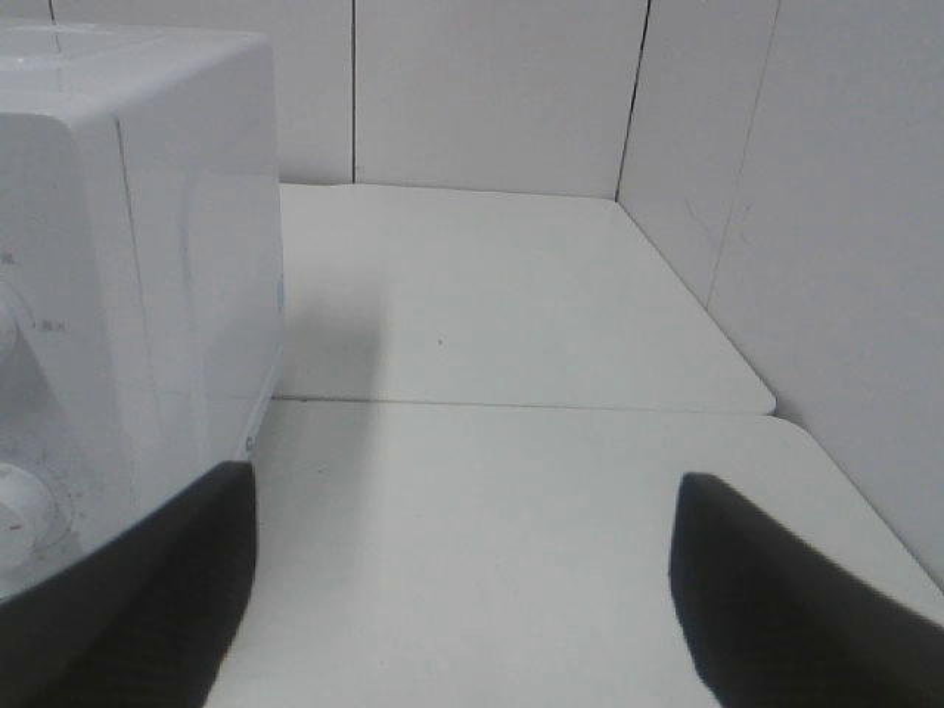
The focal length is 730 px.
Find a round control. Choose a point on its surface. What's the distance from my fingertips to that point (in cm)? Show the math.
Where the fingertips would meet: pixel (473, 518), depth ≈ 12.0 cm
Round control: pixel (27, 505), depth ≈ 26.0 cm
Ahead = object depth − fingertip depth = 26.0 − 12.0 = 14.0 cm
Right of the fingertips ≈ -15.5 cm
Down from the fingertips ≈ 3.1 cm
Total distance = √(ahead² + right² + down²) = √(14.0² + (-15.5)² + 3.1²) = 21.1 cm
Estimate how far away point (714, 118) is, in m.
0.735
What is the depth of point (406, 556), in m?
0.411
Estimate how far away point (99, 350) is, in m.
0.246
